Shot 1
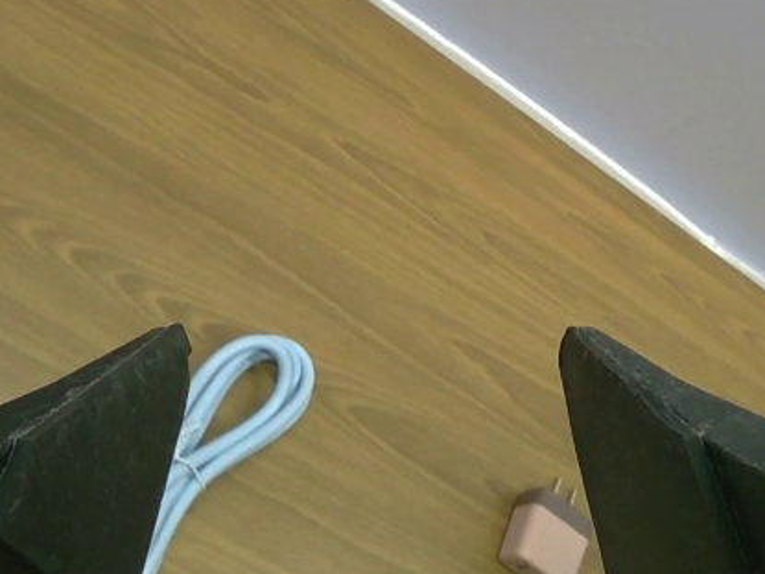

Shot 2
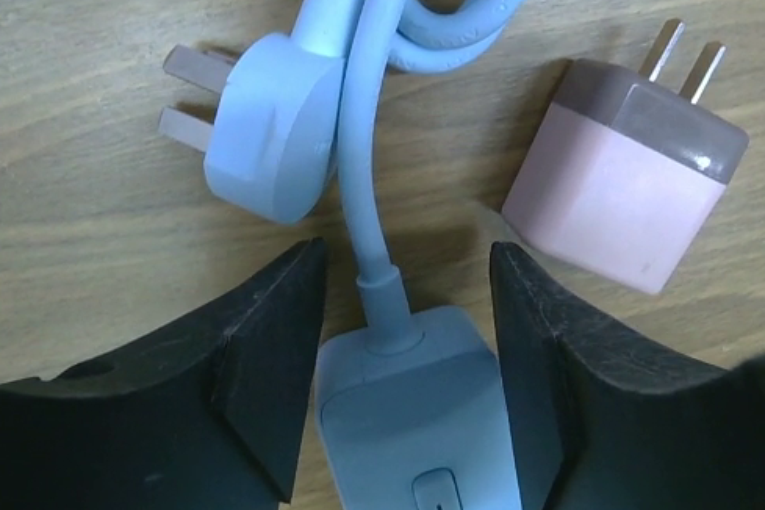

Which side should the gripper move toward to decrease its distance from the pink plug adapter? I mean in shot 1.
Right.
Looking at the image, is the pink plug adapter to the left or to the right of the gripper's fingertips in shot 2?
Right.
